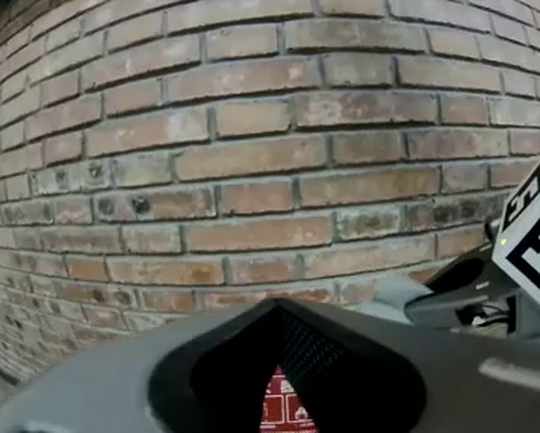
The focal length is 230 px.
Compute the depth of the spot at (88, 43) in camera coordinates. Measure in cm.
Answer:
~28.1 cm
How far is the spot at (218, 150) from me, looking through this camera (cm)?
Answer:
~32.7 cm
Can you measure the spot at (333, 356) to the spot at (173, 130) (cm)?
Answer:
~35.1 cm
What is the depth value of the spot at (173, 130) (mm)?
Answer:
~321 mm
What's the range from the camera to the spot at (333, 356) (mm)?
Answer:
~74 mm
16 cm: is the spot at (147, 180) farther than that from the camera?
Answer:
Yes
